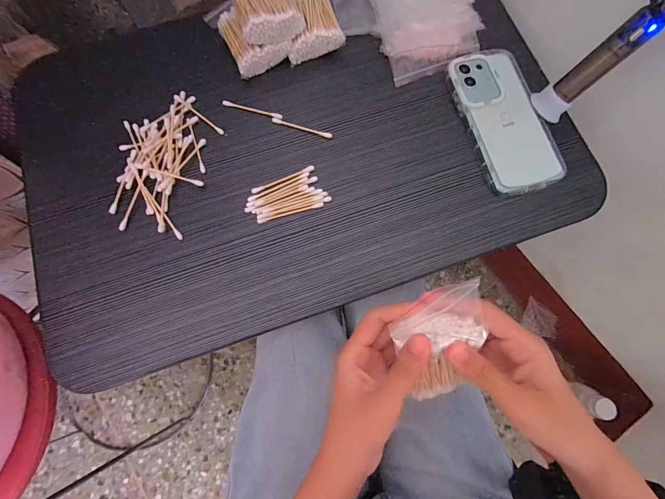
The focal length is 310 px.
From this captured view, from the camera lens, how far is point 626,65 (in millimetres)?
351

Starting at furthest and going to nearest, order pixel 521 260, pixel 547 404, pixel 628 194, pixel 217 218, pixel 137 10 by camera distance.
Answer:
pixel 137 10
pixel 521 260
pixel 628 194
pixel 217 218
pixel 547 404

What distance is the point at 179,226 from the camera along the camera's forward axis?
12.49 inches

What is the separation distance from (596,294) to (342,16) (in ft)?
1.997

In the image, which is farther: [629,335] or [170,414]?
[170,414]

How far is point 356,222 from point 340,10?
10.46 inches

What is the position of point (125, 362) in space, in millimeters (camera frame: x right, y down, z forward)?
(-191, 103, 286)

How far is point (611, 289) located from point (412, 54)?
50.4 cm

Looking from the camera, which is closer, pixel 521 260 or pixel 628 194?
pixel 628 194

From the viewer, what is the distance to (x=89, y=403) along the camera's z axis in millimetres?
744

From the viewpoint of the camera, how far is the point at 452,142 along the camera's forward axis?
34.2cm

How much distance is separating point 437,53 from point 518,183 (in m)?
0.172

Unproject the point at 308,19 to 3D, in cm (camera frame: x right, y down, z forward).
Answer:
(-2.7, -25.4, 34.4)

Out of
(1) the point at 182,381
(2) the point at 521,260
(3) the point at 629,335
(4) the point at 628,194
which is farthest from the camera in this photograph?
(1) the point at 182,381

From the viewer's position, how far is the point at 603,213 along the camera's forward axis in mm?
454

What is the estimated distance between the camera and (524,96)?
0.339m

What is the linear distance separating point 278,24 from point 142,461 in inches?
34.97

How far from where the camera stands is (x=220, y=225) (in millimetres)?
320

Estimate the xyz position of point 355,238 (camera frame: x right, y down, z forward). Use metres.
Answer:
(0.023, -0.011, 0.317)

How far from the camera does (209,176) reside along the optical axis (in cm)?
32.8

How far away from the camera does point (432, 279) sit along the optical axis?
79.9cm

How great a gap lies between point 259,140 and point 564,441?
36.2 cm

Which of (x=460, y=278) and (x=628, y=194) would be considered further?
(x=460, y=278)
